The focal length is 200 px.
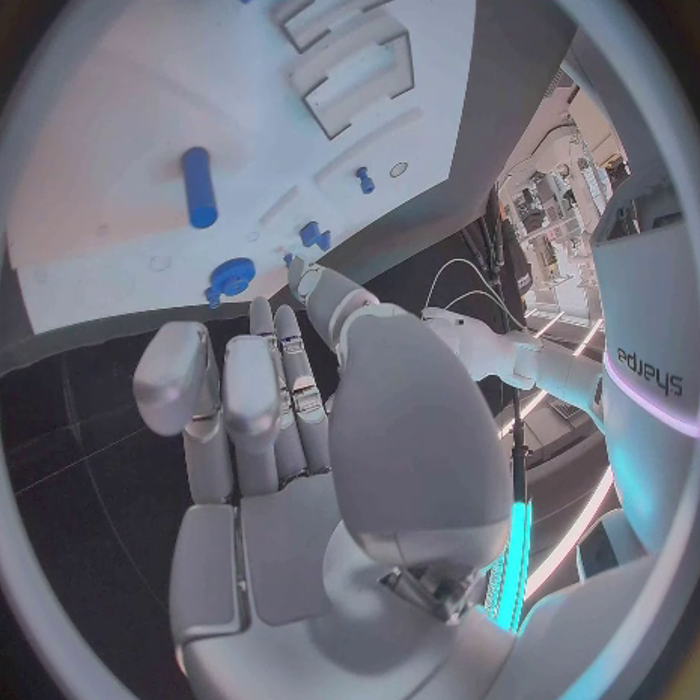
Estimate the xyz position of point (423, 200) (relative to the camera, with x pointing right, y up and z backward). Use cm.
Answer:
(12.8, 20.6, -30.5)

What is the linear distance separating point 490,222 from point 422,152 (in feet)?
1.946

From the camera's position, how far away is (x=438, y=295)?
0.684 m

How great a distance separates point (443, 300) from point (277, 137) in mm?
689

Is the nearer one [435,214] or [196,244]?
[196,244]

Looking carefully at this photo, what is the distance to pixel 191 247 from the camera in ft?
0.506

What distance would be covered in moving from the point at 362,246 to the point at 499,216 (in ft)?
1.694

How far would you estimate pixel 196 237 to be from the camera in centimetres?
14.7

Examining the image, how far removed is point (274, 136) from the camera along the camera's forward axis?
10.6 cm

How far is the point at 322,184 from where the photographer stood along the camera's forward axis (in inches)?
6.90

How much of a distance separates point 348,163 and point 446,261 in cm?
61.9

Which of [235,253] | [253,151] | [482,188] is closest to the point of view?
[253,151]

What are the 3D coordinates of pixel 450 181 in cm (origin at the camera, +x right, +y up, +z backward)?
(16.6, 22.0, -26.7)

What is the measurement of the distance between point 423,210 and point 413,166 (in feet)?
0.531

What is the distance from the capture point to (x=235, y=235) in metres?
0.180

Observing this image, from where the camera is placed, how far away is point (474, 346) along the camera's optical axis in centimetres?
33.9

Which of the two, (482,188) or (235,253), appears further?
(482,188)

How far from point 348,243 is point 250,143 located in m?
0.256

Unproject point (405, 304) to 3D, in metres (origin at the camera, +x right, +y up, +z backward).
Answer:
(0.204, 0.133, -0.727)

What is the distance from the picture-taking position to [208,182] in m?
0.080

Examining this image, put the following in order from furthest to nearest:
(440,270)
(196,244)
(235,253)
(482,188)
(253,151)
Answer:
1. (440,270)
2. (482,188)
3. (235,253)
4. (196,244)
5. (253,151)

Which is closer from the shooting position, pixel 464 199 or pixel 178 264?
pixel 178 264

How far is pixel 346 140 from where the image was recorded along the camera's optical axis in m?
0.136
